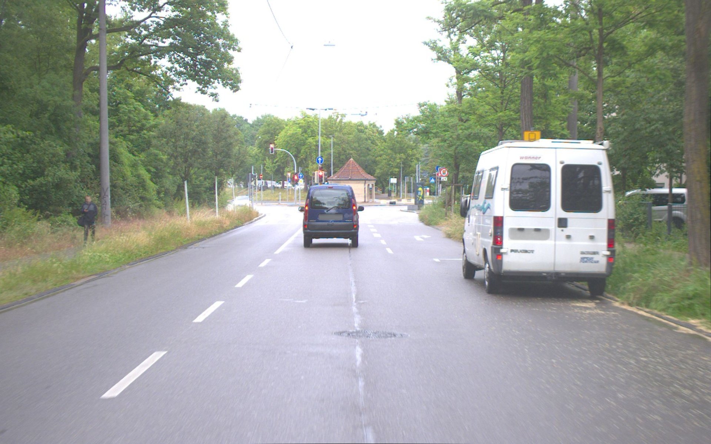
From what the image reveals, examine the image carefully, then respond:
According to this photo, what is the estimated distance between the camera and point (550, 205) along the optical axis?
65.0ft

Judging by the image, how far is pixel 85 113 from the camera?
54.2 m

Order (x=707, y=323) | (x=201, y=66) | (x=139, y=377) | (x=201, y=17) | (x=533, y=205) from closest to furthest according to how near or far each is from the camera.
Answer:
(x=139, y=377), (x=707, y=323), (x=533, y=205), (x=201, y=17), (x=201, y=66)

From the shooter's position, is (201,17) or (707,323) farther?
(201,17)

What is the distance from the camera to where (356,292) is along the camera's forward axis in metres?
20.2

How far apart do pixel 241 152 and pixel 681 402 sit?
47.3m

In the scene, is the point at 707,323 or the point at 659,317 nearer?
the point at 707,323

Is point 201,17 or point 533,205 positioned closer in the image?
point 533,205

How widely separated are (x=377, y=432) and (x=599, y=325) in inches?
324

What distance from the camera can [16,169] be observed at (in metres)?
42.1

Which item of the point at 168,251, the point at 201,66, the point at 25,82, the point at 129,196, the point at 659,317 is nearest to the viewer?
the point at 659,317

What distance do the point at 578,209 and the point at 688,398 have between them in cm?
1006

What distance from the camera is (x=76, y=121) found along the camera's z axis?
5340 centimetres

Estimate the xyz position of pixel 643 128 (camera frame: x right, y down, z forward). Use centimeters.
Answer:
(971, -296, 4245)

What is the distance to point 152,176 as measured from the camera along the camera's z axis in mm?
68051

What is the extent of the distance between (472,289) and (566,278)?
6.88ft

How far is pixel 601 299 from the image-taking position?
20111 millimetres

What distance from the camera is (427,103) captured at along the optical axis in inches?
2628

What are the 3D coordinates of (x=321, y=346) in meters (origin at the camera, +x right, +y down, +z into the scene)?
(-0.32, 1.33, 13.17)

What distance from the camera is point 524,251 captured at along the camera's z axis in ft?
65.2

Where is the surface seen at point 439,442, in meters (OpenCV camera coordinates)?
(0.55, 1.42, 8.03)

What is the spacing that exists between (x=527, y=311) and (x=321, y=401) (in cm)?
839

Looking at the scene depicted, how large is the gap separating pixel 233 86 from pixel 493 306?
4292 centimetres
